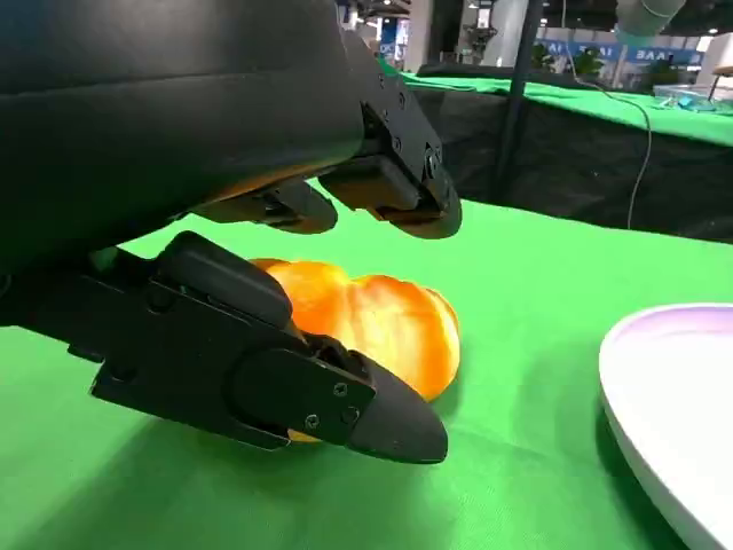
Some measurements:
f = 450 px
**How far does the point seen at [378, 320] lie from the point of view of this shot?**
Approximately 6 inches.

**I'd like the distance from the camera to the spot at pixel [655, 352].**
Approximately 8 inches.

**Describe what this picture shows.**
Black robotic fingers are positioned around a shiny orange, lobed object on a green-covered table, with a white dish to the right and a large indoor hall in the background.

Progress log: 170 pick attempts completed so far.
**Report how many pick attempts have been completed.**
170 pick attempts have been completed.

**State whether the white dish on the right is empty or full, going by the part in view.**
Looks empty

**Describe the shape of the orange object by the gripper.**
It is rounded and bulging, with lobes separated by a groove.

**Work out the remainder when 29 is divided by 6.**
The remainder is 5.

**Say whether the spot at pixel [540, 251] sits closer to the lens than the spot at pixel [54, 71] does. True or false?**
False.

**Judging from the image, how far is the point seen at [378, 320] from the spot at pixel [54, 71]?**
Approximately 4 inches.

